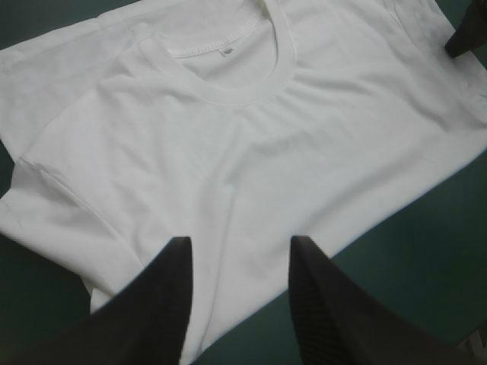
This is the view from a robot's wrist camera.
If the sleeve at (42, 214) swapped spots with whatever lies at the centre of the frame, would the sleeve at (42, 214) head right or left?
Right.

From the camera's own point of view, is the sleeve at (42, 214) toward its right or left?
Left.

